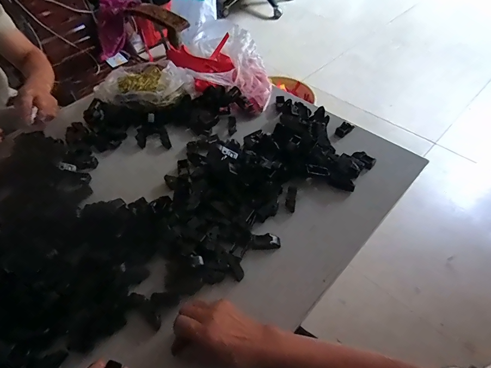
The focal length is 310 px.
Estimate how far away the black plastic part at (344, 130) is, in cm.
73.1
